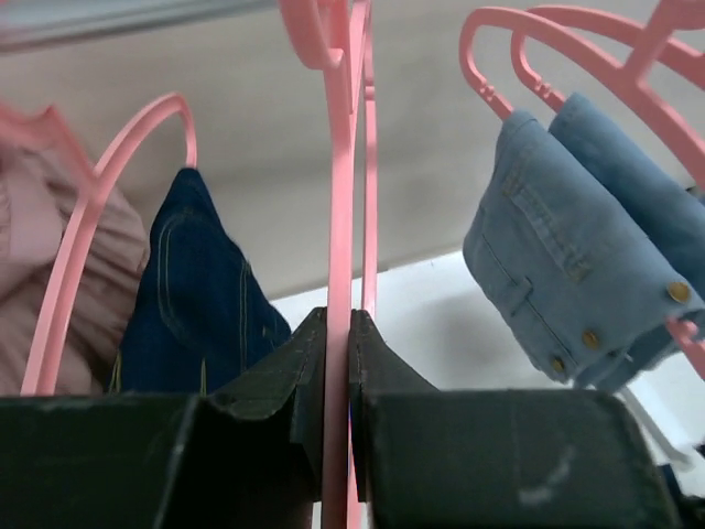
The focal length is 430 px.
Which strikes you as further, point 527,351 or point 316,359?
point 527,351

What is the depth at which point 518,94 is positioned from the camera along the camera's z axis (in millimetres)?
579

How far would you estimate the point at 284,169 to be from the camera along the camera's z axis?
58.1 centimetres

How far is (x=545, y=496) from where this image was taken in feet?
0.10

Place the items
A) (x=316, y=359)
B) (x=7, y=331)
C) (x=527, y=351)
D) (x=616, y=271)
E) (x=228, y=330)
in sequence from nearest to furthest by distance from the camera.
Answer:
(x=316, y=359)
(x=7, y=331)
(x=616, y=271)
(x=228, y=330)
(x=527, y=351)

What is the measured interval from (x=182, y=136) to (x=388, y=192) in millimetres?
304

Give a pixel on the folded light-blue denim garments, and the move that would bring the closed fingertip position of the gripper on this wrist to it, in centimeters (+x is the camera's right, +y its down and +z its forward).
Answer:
[573,266], offset (18.7, -2.0, 20.6)

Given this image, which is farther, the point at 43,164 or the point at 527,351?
the point at 527,351

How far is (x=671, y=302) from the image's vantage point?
29.5 cm

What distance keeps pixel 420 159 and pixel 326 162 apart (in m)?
0.14

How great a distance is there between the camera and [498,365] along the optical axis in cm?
67.0

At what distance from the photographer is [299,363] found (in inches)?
3.71

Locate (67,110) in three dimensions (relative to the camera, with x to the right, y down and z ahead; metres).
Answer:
(-0.308, -0.171, 0.456)

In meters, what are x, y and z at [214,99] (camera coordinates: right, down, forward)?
(-0.160, -0.194, 0.486)

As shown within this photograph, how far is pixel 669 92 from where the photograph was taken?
2.173 feet

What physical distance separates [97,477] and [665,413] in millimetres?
767

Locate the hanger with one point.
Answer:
(336,220)

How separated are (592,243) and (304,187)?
392mm

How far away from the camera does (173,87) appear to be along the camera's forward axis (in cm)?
46.6
